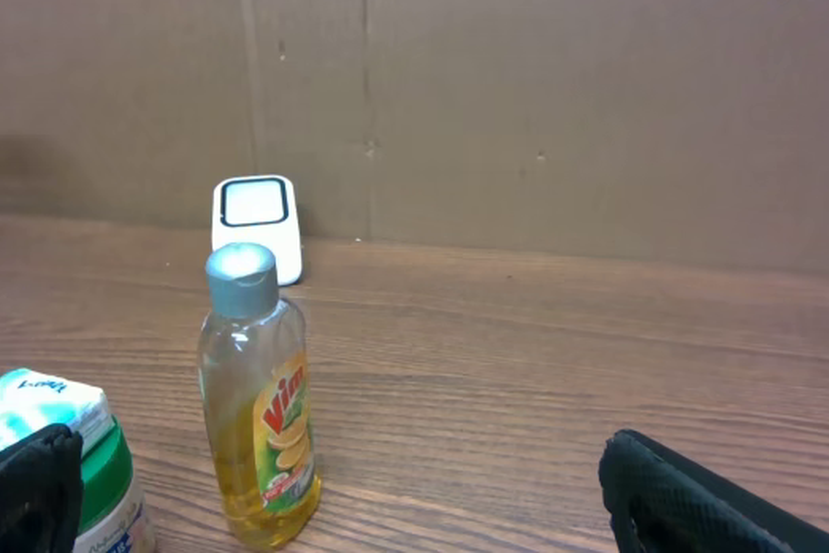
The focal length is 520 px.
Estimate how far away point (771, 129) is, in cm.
49.5
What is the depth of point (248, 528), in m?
0.271
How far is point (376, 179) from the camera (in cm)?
62.3
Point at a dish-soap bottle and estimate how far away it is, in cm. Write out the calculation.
Pixel: (254, 368)
Opposite edges: (203, 401), (307, 390)
Apparent size = √((307 − 203)² + (401 − 390)²) = 105 px
Real size ≈ 5.0 cm
Distance = focal length × real size ÷ apparent size = 520 × 5.0 ÷ 105 = 24.8 cm
